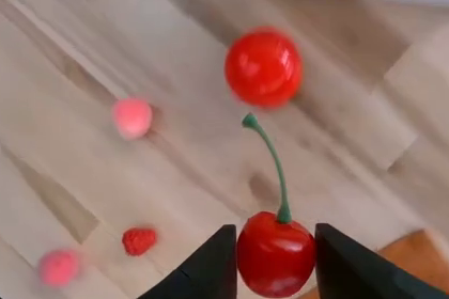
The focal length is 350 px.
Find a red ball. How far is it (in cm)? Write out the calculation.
Pixel: (263, 67)
Edge pixels: (246, 34), (282, 105)
Size in the image = √((282 − 246)² + (105 − 34)²) = 80 px
Real size ≈ 5.2 cm
Depth = focal length × real size ÷ size in the image = 350 × 5.2 ÷ 80 = 22.8 cm
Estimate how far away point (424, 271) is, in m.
0.263
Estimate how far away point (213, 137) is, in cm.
27.8
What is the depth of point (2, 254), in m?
0.324
